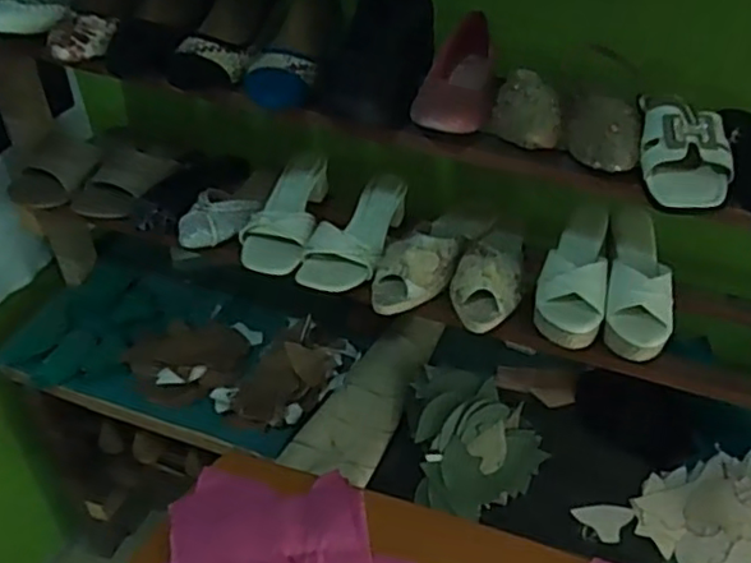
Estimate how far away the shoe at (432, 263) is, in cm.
101.1
